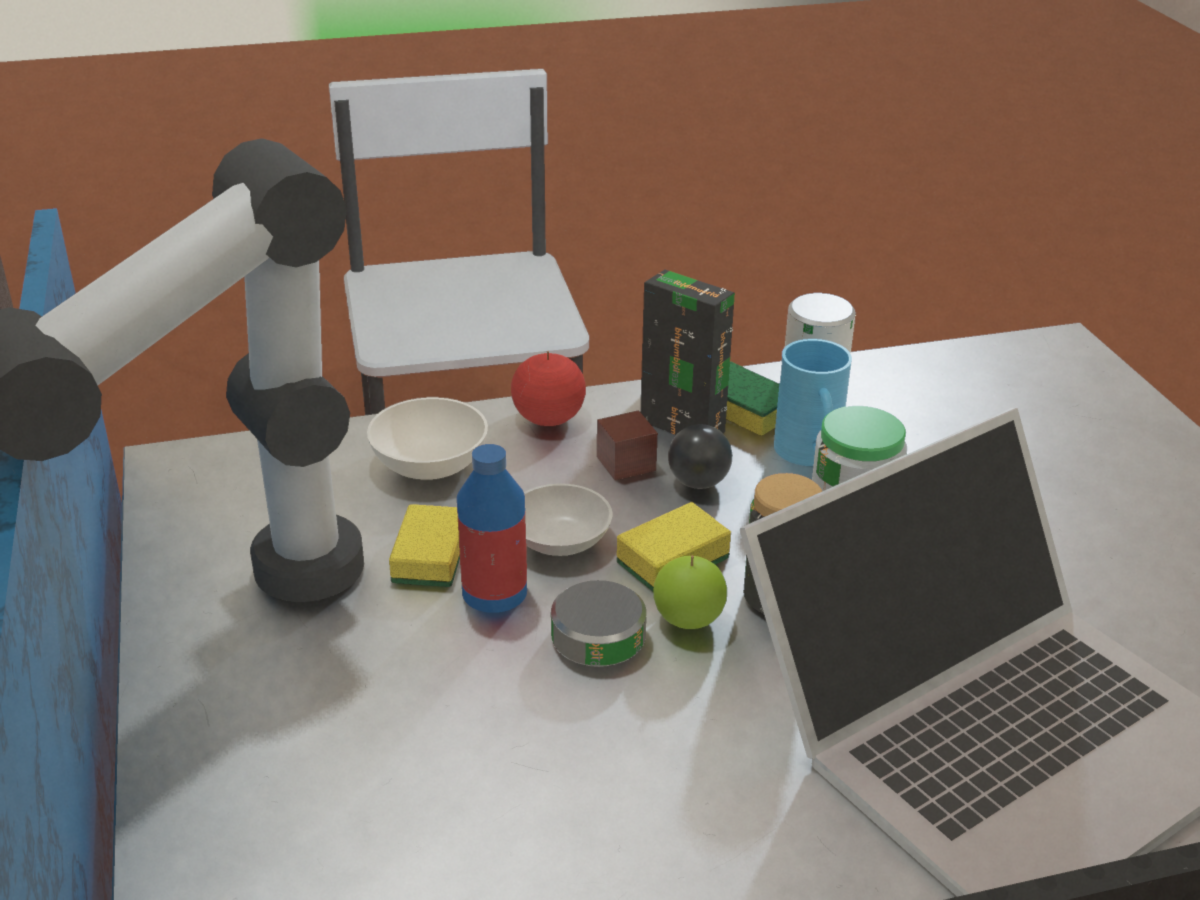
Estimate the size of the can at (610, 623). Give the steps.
Real span ≈ 8.2 cm
Edge pixels: (551, 623), (645, 623)
Span in the image = 645 − 551 = 94 px
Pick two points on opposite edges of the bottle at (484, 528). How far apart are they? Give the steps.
Real span ≈ 6.0 cm
Edge pixels: (458, 530), (525, 526)
Span in the image = √((525 − 458)² + (530 − 526)²) = 67 px
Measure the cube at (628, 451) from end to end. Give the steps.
Real span ≈ 6.6 cm
Edge pixels: (620, 414), (634, 475)
Span in the image = √((634 − 620)² + (475 − 414)²) = 63 px
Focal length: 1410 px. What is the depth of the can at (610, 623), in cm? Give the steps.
Distance from the camera = focal length × real span / span in the image = 1410 × 8.2 / 94 = 123.0 cm
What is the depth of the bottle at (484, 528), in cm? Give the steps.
Distance from the camera = focal length × real span / span in the image = 1410 × 6.0 / 67 = 126.3 cm
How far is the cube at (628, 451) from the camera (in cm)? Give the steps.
Distance from the camera = focal length × real span / span in the image = 1410 × 6.6 / 63 = 147.7 cm
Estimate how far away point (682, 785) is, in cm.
111.8
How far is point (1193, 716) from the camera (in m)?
1.17
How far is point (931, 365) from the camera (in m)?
1.68
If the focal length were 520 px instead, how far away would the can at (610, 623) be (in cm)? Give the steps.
Distance from the camera = focal length × real span / span in the image = 520 × 8.2 / 94 = 45.4 cm
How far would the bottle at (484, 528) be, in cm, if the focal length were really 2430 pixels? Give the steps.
Distance from the camera = focal length × real span / span in the image = 2430 × 6.0 / 67 = 217.6 cm
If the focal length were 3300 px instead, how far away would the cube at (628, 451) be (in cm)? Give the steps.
Distance from the camera = focal length × real span / span in the image = 3300 × 6.6 / 63 = 345.7 cm
